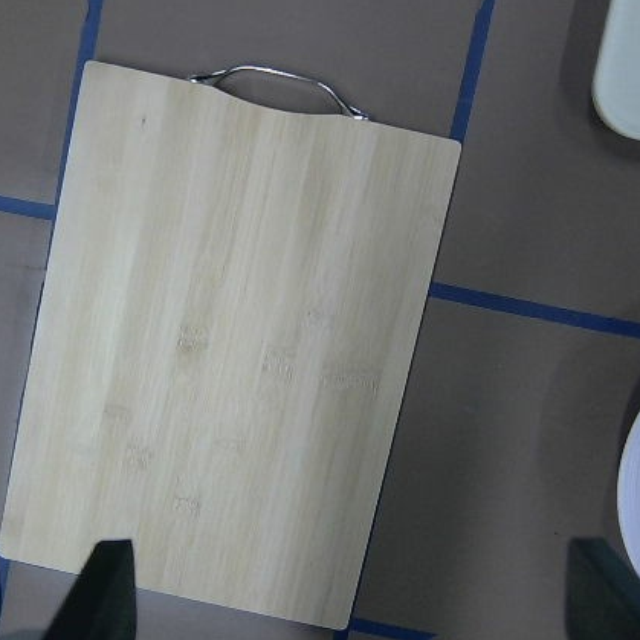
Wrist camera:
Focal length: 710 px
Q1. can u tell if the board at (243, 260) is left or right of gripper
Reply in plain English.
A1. In the photo, the board at (243, 260) is found to the left of the gripper.

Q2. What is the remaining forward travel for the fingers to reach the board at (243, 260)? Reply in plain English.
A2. Only counting the approach direction, the board at (243, 260) is forward of the fingertip plane by 30 cm.

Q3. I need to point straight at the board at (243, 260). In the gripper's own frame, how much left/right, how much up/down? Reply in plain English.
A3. In the tool frame, pointing the fingers straight at the board at (243, 260) calls for a shift of 4 cm left and 5 cm up.

